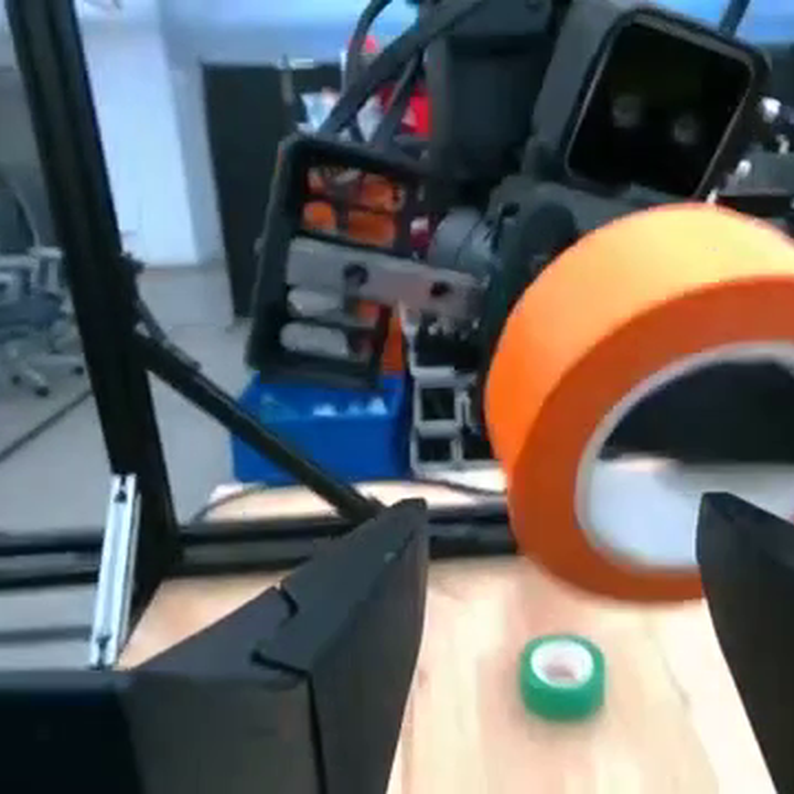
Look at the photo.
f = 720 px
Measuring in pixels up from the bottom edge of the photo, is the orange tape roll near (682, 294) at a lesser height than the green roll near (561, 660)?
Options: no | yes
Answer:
no
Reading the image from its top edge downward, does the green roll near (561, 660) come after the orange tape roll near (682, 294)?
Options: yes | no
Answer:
yes
